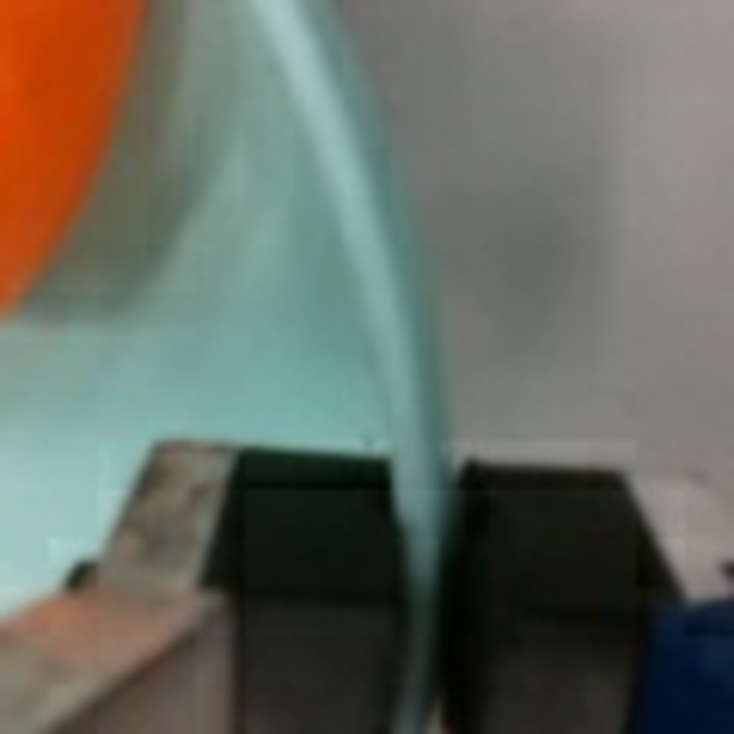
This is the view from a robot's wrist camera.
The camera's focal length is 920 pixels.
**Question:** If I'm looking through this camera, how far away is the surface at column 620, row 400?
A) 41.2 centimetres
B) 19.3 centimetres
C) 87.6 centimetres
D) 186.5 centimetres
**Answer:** B

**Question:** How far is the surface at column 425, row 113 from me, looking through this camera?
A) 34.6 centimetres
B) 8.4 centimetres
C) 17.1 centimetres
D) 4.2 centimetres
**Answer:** C

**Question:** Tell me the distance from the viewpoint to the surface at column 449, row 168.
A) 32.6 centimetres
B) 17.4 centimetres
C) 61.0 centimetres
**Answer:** B

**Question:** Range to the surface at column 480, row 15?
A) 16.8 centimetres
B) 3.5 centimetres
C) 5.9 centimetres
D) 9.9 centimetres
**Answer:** A

